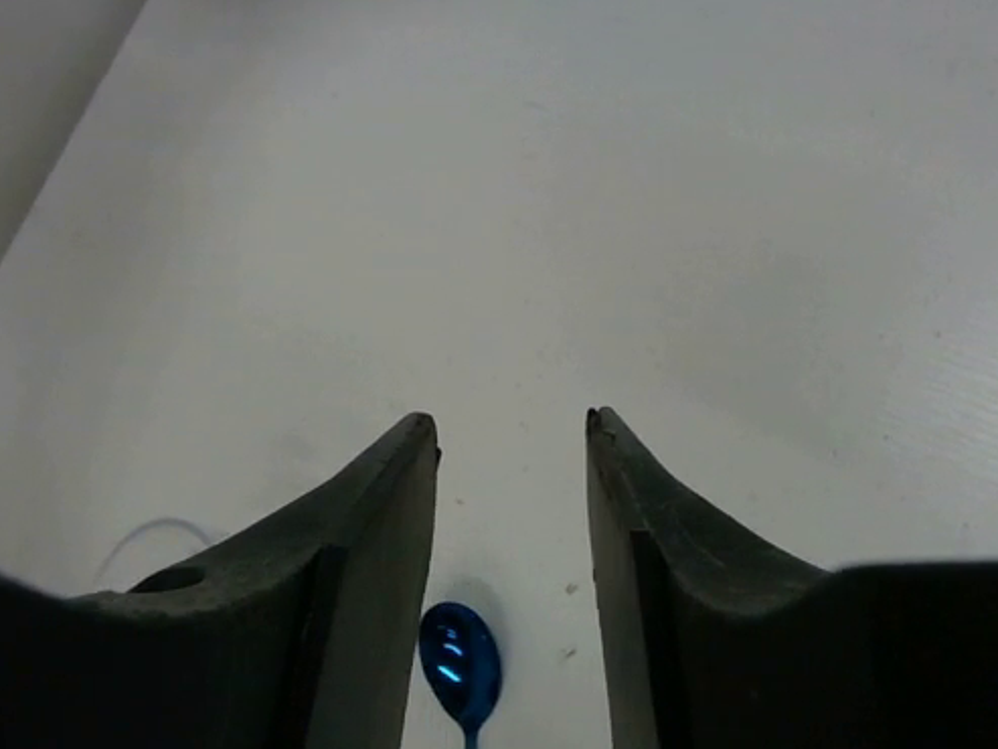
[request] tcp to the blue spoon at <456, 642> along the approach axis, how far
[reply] Approximately 0.03 metres.
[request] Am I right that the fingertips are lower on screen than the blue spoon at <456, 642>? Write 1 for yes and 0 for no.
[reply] 0.
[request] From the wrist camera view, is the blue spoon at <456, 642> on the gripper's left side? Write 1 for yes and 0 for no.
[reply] 1
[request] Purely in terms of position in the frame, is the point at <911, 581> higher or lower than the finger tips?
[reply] Lower.
